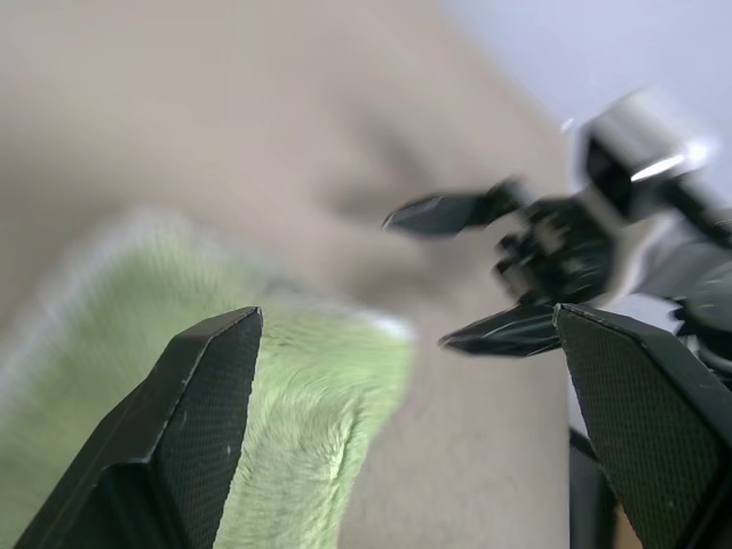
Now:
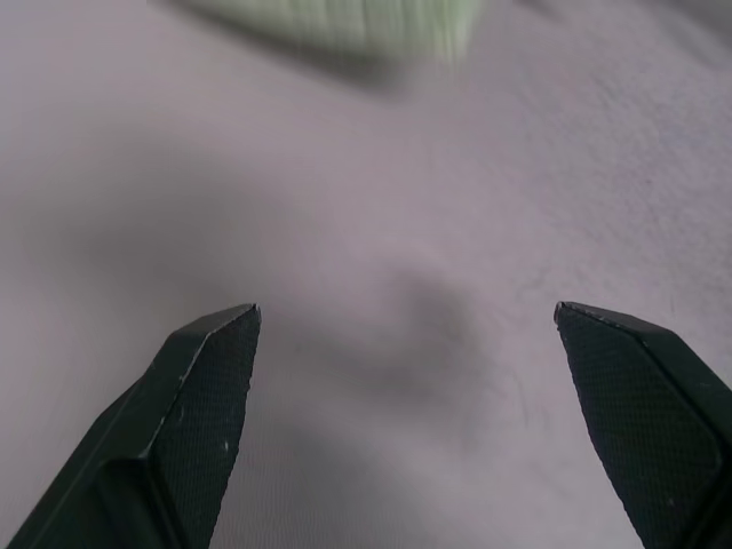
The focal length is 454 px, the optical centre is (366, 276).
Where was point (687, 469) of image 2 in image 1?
on the gripper
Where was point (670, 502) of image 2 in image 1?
on the gripper
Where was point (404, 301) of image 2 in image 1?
hidden
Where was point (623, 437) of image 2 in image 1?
on the gripper
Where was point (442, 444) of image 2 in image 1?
out of view
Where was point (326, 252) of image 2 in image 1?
hidden
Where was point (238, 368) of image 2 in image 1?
on the gripper
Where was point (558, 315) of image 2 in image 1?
on the gripper
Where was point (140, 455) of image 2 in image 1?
on the gripper
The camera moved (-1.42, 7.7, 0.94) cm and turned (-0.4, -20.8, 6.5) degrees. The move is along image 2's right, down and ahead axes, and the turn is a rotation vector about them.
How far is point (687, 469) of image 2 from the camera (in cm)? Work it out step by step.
In image 1: it moves with the camera, so can't triangulate
Estimated depth ≈ 6.2 cm
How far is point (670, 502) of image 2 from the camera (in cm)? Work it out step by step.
In image 1: it moves with the camera, so can't triangulate
Estimated depth ≈ 6.6 cm
